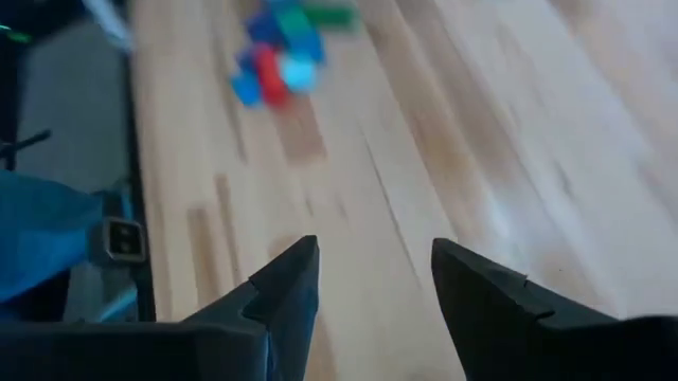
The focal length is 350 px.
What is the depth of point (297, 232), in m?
0.345
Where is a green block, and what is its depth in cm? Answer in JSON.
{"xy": [292, 20], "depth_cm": 38.9}
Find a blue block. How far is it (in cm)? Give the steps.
Position in the image: (246, 85)
Opposite edges: (241, 74), (253, 105)
Size in the image = √((253 − 241)² + (105 − 74)²) = 33 px
Real size ≈ 3.7 cm
Depth = focal length × real size / size in the image = 350 × 3.7 / 33 = 39.2 cm
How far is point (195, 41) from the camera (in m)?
0.469
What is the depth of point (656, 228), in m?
0.262
